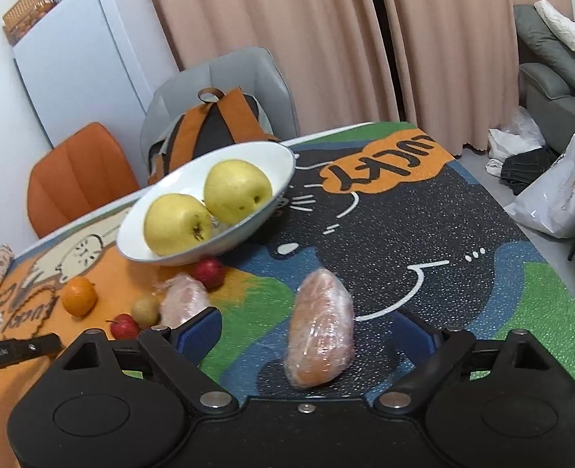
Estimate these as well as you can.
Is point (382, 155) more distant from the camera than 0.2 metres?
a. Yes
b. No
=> a
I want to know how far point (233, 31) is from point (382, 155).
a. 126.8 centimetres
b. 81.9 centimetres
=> a
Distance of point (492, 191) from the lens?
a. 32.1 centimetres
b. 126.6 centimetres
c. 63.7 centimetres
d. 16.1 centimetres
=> b
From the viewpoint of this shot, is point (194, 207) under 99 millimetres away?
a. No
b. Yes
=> a
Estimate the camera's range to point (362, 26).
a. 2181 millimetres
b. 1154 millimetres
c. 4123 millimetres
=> b
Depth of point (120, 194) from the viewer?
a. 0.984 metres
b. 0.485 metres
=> a
